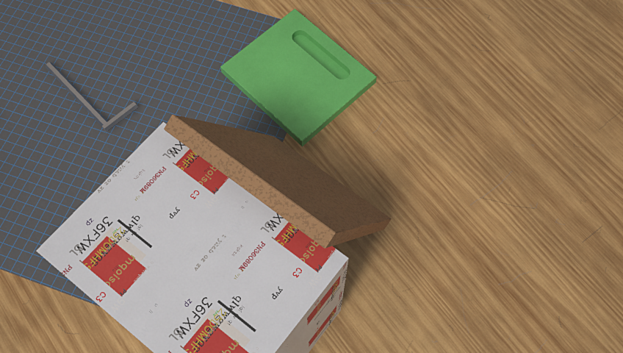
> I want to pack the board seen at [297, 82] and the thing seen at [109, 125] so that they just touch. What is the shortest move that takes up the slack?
72 millimeters
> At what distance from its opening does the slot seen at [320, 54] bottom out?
7 millimeters
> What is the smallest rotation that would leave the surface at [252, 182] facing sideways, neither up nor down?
62 deg
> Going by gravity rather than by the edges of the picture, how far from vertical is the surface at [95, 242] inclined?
90 deg
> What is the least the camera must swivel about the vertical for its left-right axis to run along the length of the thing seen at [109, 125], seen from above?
46 deg
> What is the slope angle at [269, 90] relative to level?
0 deg
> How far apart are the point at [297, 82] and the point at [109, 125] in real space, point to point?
150 millimeters
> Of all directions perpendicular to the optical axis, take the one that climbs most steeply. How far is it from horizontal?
24 deg
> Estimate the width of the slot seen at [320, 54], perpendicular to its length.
13 millimeters
